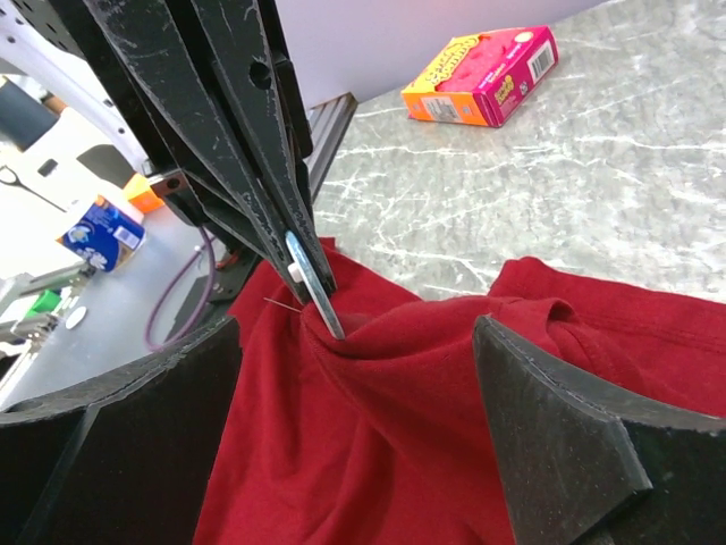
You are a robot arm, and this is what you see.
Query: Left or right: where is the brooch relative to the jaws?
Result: Left
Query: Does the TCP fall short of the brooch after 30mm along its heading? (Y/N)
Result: N
